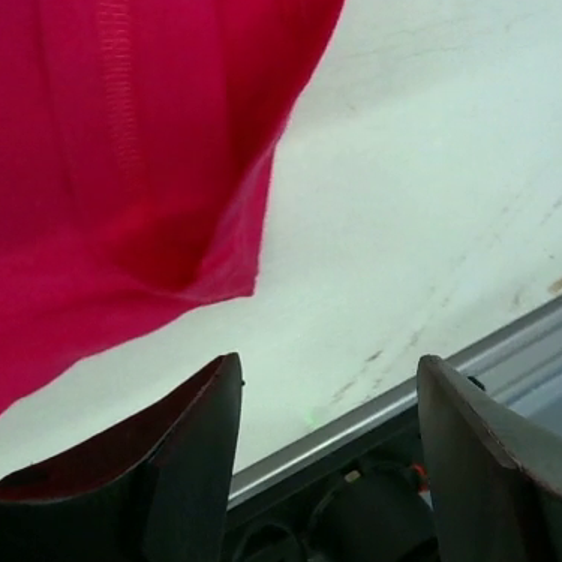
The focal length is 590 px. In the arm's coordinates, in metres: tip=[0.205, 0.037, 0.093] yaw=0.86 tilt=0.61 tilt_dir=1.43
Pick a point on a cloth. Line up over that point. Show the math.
Cloth: at (71, 98)
Going straight down, the gripper lands at: (219, 249)
Error right in the picture ≈ -0.036 m
Error up in the picture ≈ 0.054 m
Picture right, in the arm's axes = (cos(yaw), sin(yaw)) = (cos(0.86), sin(0.86)) = (0.652, 0.758)
Picture up, in the arm's axes = (-sin(yaw), cos(yaw)) = (-0.758, 0.652)
Move = error right · picture right + error up · picture up = -0.036 · (0.652, 0.758) + 0.054 · (-0.758, 0.652) = (-0.064, 0.008) m
New position = tip + move = (0.205, 0.037) + (-0.064, 0.008) = (0.141, 0.045) m
Distance to move = √((-0.064)² + 0.008²) = 0.064 m
Already lined up (within 0.02 m)? 0.064 ≥ 0.02, so no
